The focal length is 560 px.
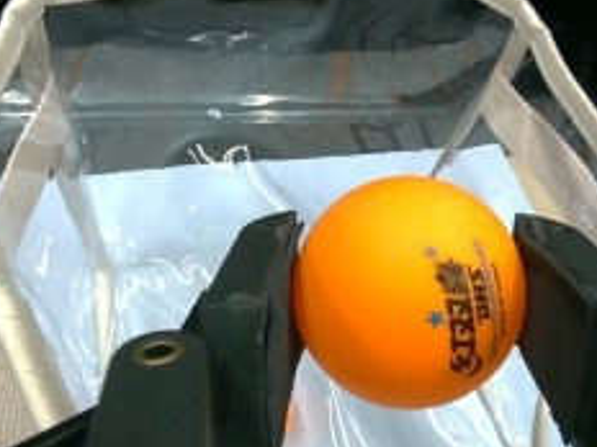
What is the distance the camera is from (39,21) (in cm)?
19.8

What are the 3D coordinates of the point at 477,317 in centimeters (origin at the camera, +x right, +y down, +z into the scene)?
(2.6, 1.4, 8.0)

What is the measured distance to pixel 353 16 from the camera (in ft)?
0.968

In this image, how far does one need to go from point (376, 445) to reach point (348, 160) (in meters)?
0.222

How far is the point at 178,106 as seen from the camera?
12.33 inches

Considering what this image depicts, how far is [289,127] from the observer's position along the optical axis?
0.361 meters

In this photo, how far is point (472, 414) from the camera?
1.159ft

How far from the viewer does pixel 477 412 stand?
35.5cm

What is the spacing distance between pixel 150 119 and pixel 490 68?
18.3 cm

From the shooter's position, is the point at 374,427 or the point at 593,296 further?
the point at 374,427

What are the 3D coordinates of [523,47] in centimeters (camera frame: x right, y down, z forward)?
(10.4, -8.2, 24.8)

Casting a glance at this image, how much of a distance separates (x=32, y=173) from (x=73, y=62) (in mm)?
56

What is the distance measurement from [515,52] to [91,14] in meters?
0.184

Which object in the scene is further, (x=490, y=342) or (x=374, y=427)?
(x=374, y=427)

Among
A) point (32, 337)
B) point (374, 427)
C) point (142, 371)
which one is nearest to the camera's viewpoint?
point (142, 371)

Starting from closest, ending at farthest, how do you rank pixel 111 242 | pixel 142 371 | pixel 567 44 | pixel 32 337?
pixel 142 371
pixel 32 337
pixel 111 242
pixel 567 44

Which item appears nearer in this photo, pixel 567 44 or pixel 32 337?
pixel 32 337

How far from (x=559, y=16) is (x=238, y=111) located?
48.07 inches

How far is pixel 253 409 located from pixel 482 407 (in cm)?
32.5

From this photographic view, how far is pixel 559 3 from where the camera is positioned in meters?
1.251

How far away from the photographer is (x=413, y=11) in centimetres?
28.5

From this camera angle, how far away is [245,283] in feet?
0.260

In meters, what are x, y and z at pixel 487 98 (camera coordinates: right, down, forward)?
(0.098, -0.065, 0.281)
